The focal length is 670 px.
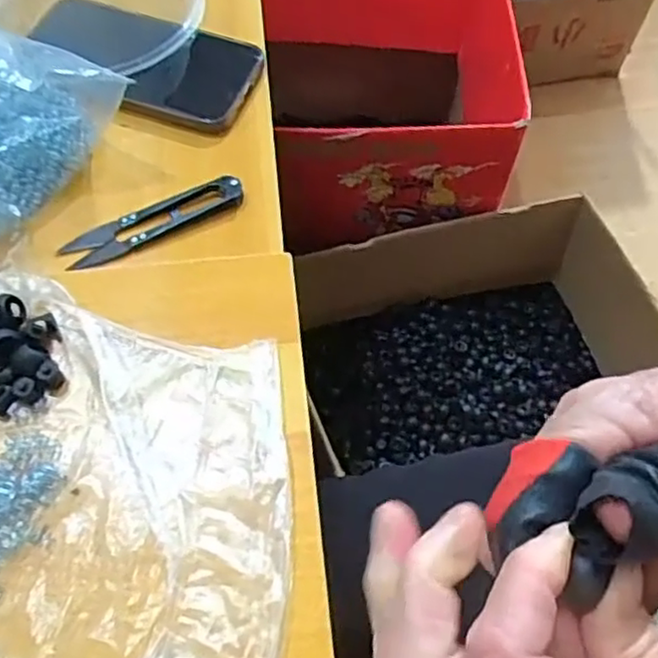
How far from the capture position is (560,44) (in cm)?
107.2

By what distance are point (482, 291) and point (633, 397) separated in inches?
24.40

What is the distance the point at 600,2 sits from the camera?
3.318 feet

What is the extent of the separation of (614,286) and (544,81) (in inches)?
22.61

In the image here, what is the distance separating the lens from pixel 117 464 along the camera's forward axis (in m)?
0.301

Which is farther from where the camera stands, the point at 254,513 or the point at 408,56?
the point at 408,56

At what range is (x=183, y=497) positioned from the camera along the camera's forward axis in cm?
29.4

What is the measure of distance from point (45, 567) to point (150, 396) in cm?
8.4

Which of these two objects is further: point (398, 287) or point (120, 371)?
point (398, 287)

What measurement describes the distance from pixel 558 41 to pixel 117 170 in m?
0.913

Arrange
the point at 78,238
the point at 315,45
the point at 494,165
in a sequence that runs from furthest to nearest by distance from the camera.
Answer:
the point at 315,45, the point at 494,165, the point at 78,238

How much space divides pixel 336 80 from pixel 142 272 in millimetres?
703

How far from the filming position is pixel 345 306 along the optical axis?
0.752 meters

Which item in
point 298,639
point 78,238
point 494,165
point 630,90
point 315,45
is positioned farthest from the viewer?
point 630,90

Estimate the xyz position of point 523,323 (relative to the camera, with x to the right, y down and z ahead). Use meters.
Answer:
(0.231, -0.007, 0.791)

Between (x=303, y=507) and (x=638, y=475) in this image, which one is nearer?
(x=638, y=475)

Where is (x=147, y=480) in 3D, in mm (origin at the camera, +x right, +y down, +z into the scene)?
(-81, 68, 298)

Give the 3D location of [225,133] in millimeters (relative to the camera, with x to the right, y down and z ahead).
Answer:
(-61, -116, 394)

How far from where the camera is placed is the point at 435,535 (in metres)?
0.178

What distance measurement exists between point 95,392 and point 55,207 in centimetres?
11.6

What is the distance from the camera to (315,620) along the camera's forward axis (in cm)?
27.5

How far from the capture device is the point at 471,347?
0.767 meters

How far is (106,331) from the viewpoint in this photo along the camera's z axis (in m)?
0.330
